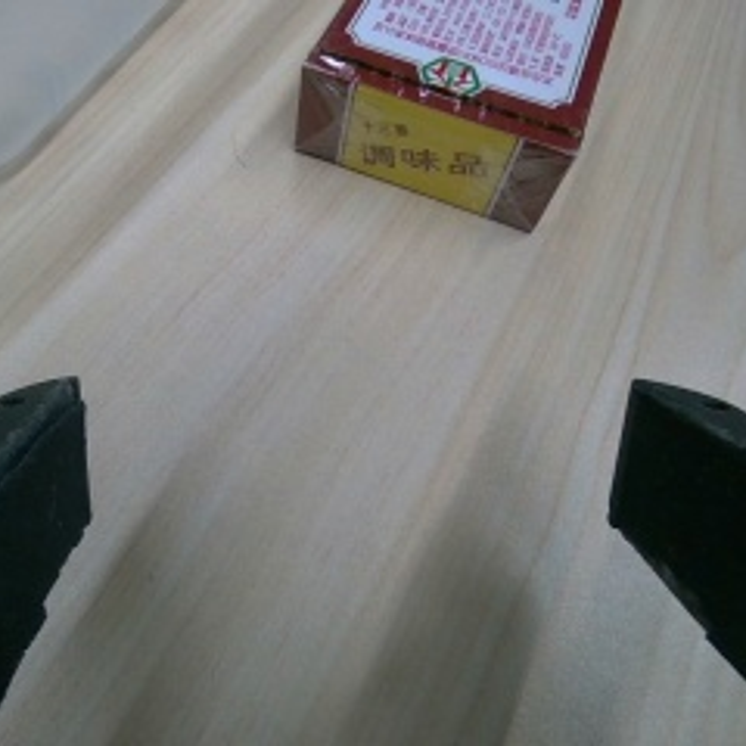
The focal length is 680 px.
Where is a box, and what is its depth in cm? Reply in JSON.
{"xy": [449, 85], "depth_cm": 14.1}
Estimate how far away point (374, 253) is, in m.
0.149
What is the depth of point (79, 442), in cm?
8.9
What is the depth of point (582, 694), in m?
0.110
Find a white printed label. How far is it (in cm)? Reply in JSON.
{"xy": [517, 38], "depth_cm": 15.0}
